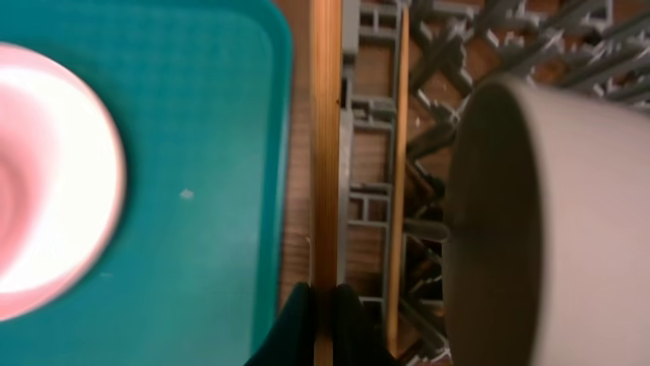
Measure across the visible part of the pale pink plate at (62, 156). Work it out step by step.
Physical span: about 15.2 cm
Edge pixels: (62, 66), (62, 292)
Apparent span = 292 - 66 = 226 px
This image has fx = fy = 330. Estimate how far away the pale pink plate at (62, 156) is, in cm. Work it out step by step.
Depth = focal length * physical span / apparent span = 330 * 15.2 / 226 = 22.2 cm
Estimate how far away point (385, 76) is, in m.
0.253
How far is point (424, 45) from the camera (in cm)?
24.7
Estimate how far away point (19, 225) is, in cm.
22.2
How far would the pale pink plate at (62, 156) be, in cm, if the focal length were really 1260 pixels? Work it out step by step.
Depth = focal length * physical span / apparent span = 1260 * 15.2 / 226 = 84.7 cm
